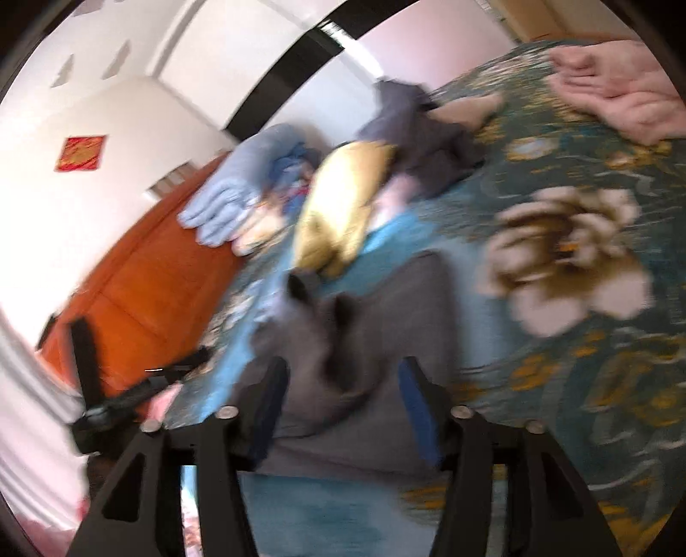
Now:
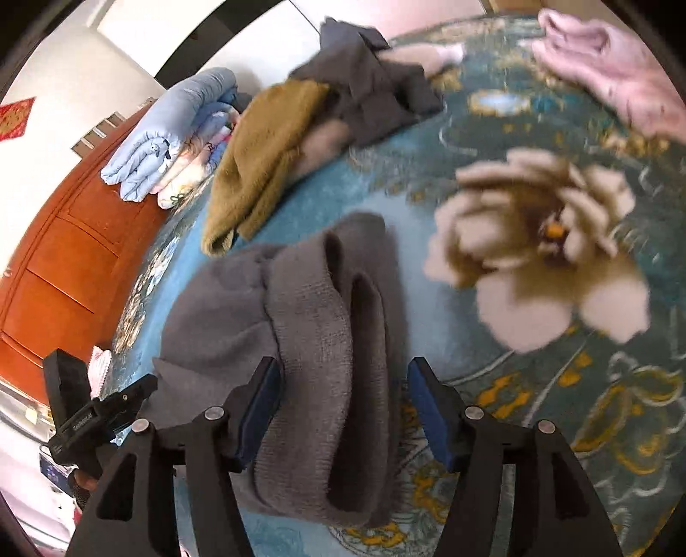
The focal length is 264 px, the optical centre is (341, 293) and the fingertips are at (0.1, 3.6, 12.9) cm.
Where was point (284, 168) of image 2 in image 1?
[361, 221]
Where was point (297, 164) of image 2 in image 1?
[372, 218]
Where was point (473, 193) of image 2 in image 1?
[511, 228]
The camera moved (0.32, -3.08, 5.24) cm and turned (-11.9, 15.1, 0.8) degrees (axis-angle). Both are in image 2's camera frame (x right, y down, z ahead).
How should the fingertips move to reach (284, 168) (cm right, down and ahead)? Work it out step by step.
Match in image 1: (361, 221)
Lens distortion: too large to triangulate
Estimated depth ~ 28.8 cm
Right of the camera ~ -6.9 cm
Down from the camera ~ -15.1 cm
From the fingertips = (right, down, depth) - fingertips = (-6.9, -15.1, 28.8) - (0.1, 3.6, 12.9) = (-7.0, -18.7, 15.9) cm
Between the fingers? no
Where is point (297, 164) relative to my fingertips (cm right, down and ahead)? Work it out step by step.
Match in image 1: (372, 218)
Lens distortion: too large to triangulate
Estimated depth ~ 29.5 cm
Right of the camera ~ -5.5 cm
Down from the camera ~ -15.9 cm
From the fingertips = (right, down, depth) - fingertips = (-5.5, -15.9, 29.5) - (0.1, 3.6, 12.9) = (-5.6, -19.5, 16.6) cm
Between the fingers? no
